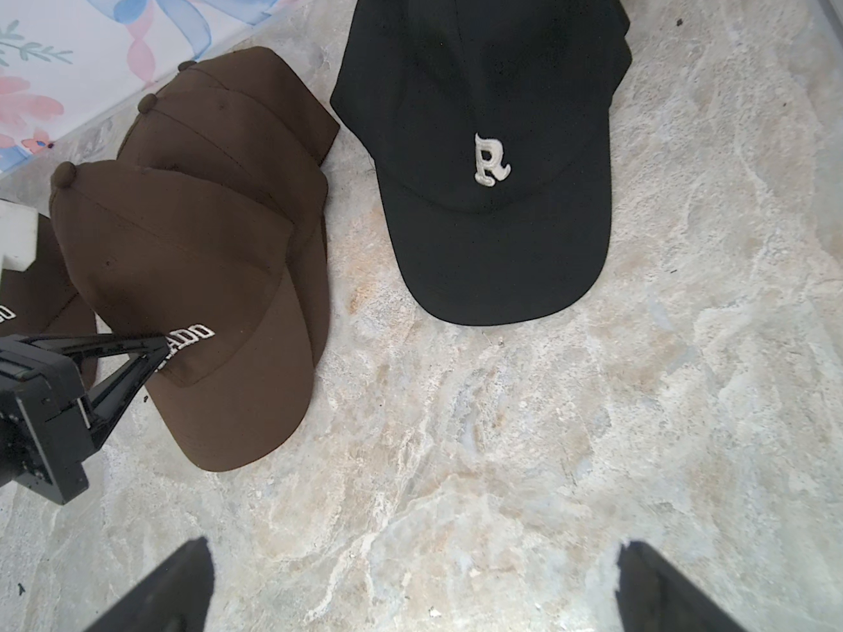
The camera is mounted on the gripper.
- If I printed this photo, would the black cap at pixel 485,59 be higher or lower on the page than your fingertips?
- Higher
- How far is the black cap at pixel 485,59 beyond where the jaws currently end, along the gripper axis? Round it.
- Approximately 22 cm
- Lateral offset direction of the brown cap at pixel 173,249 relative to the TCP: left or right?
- Left
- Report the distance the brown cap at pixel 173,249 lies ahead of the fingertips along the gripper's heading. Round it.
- Approximately 21 cm
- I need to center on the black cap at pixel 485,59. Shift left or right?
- Right
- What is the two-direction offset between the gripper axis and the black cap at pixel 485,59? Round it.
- Right 3 cm / up 10 cm
